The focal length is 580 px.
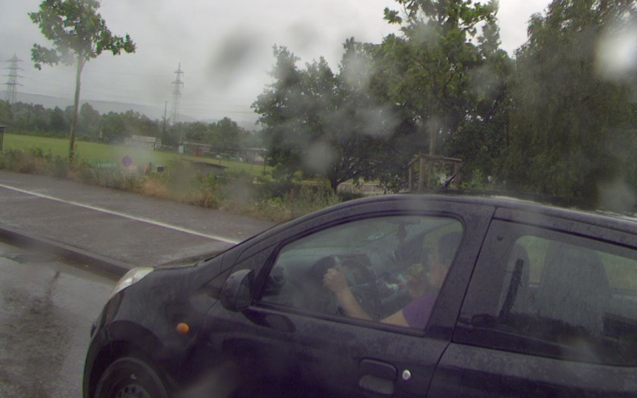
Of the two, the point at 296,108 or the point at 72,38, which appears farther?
the point at 296,108

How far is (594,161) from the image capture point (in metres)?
31.6

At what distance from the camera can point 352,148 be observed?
46467 mm

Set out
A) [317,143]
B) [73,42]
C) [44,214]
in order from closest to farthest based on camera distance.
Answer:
[44,214] < [73,42] < [317,143]

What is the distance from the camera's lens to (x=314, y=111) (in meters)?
42.6

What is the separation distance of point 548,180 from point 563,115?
361 cm

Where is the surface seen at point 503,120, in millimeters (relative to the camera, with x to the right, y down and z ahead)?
(12090, -4903, 36266)

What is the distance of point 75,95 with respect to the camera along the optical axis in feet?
56.0

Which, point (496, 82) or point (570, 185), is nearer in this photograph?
point (496, 82)

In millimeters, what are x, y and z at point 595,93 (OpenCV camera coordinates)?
(16798, -6141, 33020)

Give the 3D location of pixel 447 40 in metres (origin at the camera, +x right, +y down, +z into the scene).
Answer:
(2.35, -2.76, 10.09)

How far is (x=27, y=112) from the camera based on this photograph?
21325 millimetres

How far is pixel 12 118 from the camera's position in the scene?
69.3ft

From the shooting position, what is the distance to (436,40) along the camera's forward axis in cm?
1001

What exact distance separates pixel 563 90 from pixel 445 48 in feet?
84.0

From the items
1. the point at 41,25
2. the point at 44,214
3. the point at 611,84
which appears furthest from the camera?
the point at 611,84

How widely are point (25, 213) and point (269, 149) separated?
3565cm

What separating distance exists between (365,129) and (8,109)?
24.0 meters

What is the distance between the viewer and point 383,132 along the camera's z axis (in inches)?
1861

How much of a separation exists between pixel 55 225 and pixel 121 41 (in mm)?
9340

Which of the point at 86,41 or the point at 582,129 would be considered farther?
the point at 582,129

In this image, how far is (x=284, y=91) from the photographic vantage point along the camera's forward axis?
45322 millimetres

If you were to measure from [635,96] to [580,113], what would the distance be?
384 cm
